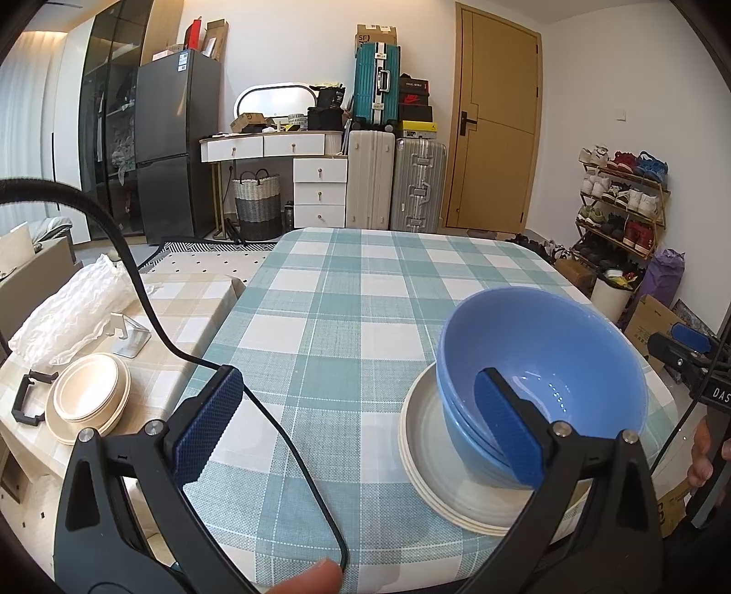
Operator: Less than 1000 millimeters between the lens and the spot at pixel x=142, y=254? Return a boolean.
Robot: False
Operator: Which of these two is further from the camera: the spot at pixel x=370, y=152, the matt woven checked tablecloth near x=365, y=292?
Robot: spot at pixel x=370, y=152
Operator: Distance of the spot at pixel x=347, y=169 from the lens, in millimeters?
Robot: 2107
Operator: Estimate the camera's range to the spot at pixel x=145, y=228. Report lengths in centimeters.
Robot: 234.1
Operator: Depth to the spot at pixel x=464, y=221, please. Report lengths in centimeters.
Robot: 303.6
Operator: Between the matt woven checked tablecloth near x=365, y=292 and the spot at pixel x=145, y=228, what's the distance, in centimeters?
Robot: 298.2
